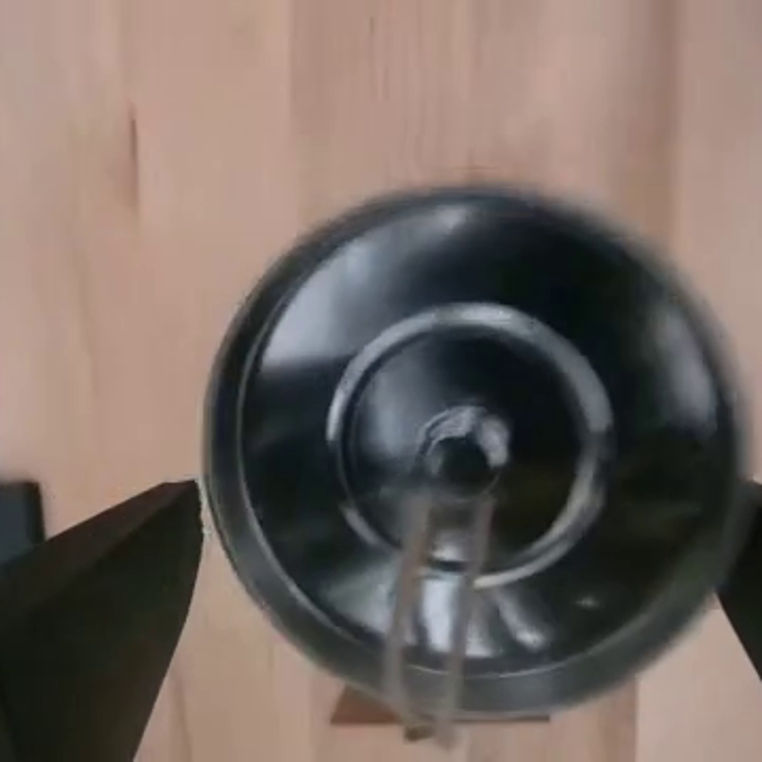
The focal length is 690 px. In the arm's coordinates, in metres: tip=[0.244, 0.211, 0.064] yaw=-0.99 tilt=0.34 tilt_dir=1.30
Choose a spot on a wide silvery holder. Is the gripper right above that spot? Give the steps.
Wide silvery holder: at (432, 553)
Going straight down, the gripper lands at: (461, 496)
Offset right in the picture ≈ -0.005 m
Offset up in the picture ≈ -0.009 m
Picture right, in the arm's axes = (cos(yaw), sin(yaw)) = (cos(-0.99), sin(-0.99)) = (0.549, -0.836)
Picture up, in the arm's axes = (-sin(yaw), cos(yaw)) = (0.836, 0.549)
Move = offset right · picture right + offset up · picture up = -0.005 · (0.549, -0.836) + (-0.009) · (0.836, 0.549) = (-0.010, -0.001) m
Goal = tip + move = (0.244, 0.211) + (-0.010, -0.001) = (0.234, 0.210) m
Distance to move = √((-0.010)² + (-0.001)²) = 0.010 m
Lined up (within 0.02 m)? 0.010 < 0.02, so yes
